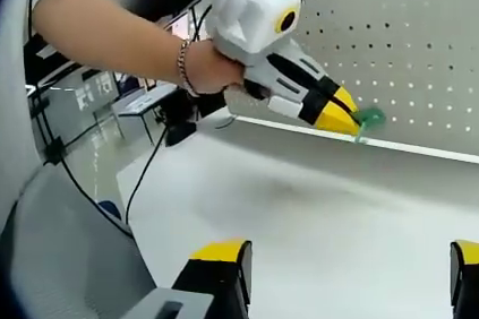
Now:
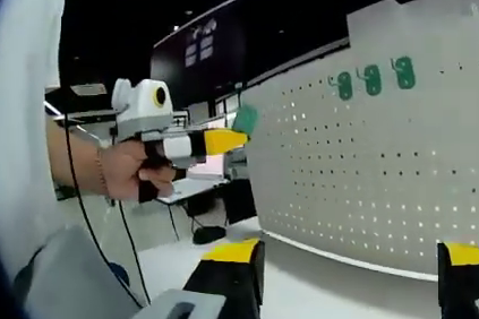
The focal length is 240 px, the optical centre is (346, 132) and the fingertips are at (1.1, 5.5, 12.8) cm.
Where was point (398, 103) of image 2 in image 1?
out of view
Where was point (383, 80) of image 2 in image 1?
out of view
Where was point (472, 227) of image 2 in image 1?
[449, 108]
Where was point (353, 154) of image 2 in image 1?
[318, 17]
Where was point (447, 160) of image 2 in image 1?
[422, 31]
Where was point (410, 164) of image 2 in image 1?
[381, 35]
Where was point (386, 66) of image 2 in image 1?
out of view
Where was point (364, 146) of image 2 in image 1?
[328, 6]
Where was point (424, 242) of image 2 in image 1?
[401, 117]
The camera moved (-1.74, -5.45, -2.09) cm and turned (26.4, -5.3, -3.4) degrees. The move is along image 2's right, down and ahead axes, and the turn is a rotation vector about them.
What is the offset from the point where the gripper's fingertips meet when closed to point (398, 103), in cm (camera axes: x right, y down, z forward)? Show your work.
Same point in image 1: out of view, so can't triangulate
Estimated depth ~ 32.6 cm
Right of the camera = (x - centre x) * depth / focal length = (398 - 346) * 32.6 / 240 = 7.1 cm
Down from the camera = (y - centre y) * depth / focal length = (103 - 132) * 32.6 / 240 = -3.9 cm
From the fingertips = (right, down, depth) - fingertips = (7.1, -3.9, 32.6) - (1.1, 5.5, 12.8) = (6.0, -9.4, 19.8) cm
Would the fingertips close on that exact spot? no
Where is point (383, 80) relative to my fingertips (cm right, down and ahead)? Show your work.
Same point in image 1: out of view, so can't triangulate
Estimated depth ~ 33.7 cm
Right of the camera = (x - centre x) * depth / focal length = (383 - 346) * 33.7 / 240 = 5.2 cm
Down from the camera = (y - centre y) * depth / focal length = (80 - 132) * 33.7 / 240 = -7.3 cm
From the fingertips = (right, down, depth) - fingertips = (5.2, -7.3, 33.7) - (1.1, 5.5, 12.8) = (4.1, -12.8, 20.9) cm
Would the fingertips close on that exact spot? no
